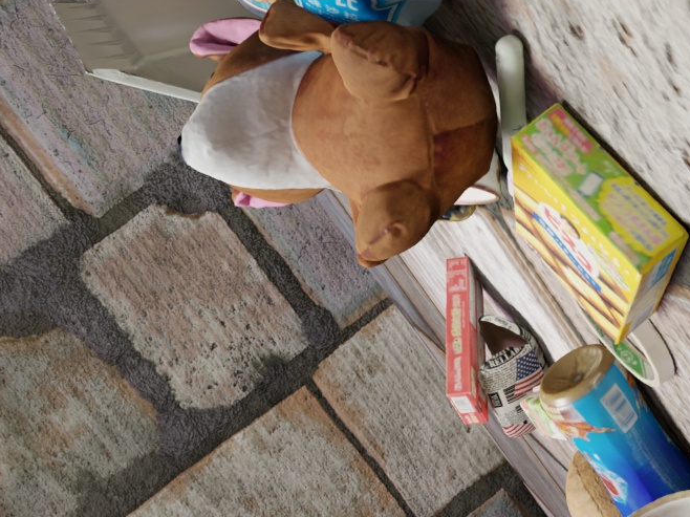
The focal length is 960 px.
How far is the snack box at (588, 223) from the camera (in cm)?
48.6
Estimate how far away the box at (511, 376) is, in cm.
97.5
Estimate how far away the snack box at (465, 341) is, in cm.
97.5
